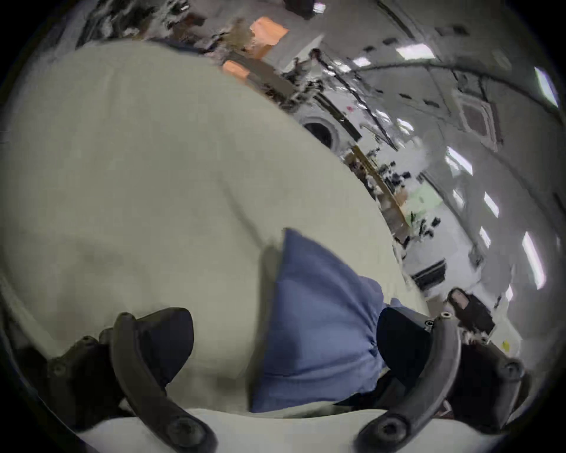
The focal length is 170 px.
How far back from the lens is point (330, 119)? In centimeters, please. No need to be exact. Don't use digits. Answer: One hundred twenty centimetres.
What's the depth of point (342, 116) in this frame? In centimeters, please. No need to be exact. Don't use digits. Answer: One hundred twenty-six centimetres.
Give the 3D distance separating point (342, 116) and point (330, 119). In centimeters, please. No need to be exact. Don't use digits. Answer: Nineteen centimetres.
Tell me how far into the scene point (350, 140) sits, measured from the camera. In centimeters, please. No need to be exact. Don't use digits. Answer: One hundred thirty-one centimetres.
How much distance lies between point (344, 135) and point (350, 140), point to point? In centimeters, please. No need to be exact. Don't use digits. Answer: Eight centimetres.
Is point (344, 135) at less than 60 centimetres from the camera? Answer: No.
